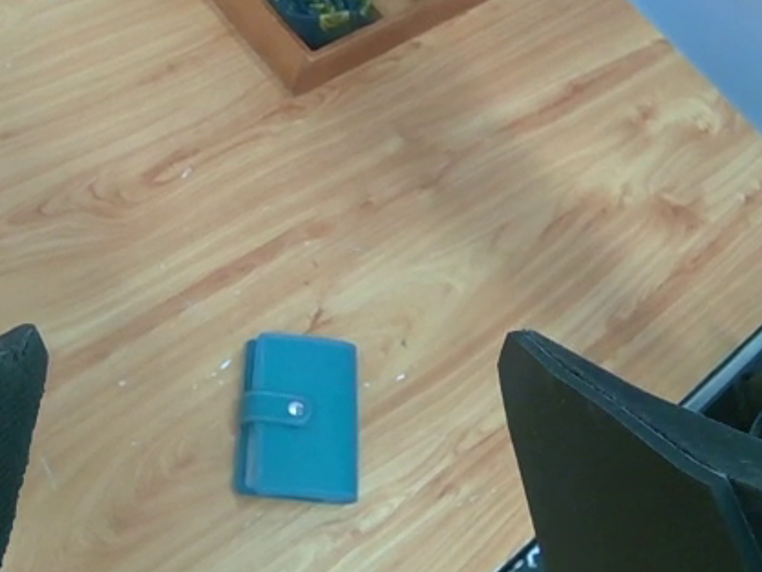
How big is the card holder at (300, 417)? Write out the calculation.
True size ~ 10.4 cm
Opposite edges: (295, 498), (307, 336)
Size in pixels = sqrt((307 - 295)**2 + (498 - 336)**2) = 162 px
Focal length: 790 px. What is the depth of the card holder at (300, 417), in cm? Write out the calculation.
Depth = focal length * true size / size in pixels = 790 * 10.4 / 162 = 50.7 cm
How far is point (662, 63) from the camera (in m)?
0.782
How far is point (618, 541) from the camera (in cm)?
9.5
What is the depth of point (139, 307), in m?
0.545
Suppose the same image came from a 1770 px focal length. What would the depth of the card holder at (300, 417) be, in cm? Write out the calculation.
Depth = focal length * true size / size in pixels = 1770 * 10.4 / 162 = 113.6 cm
